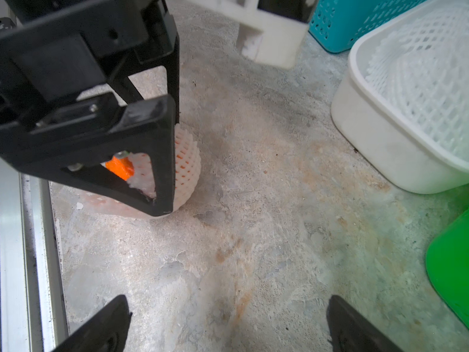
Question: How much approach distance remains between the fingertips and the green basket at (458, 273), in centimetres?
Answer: ~4.7 cm.

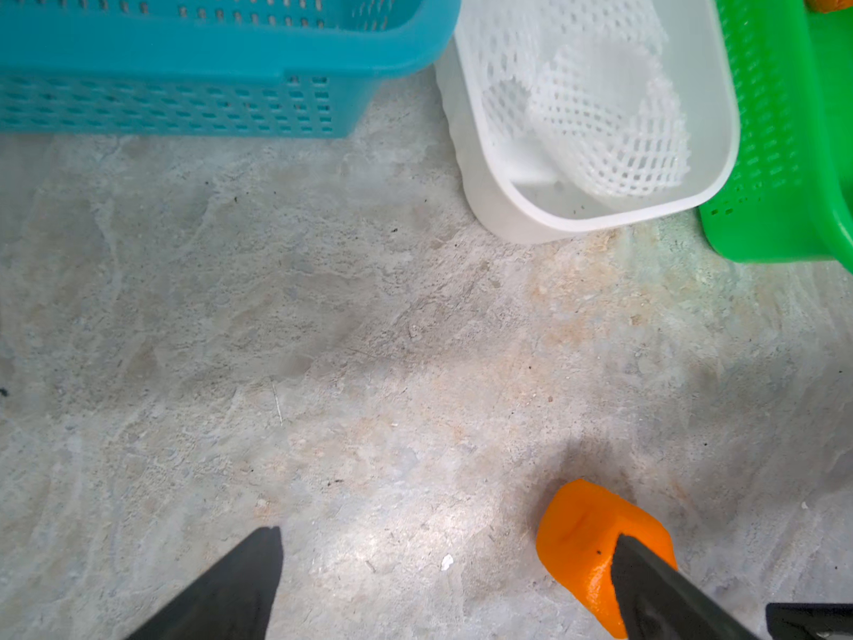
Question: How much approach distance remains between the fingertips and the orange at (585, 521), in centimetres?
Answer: ~7.2 cm.

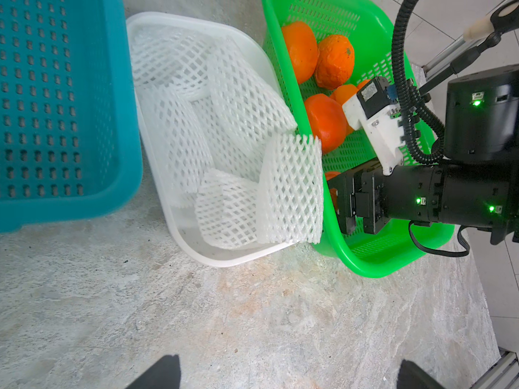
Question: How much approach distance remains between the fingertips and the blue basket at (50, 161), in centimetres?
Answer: ~16.0 cm.

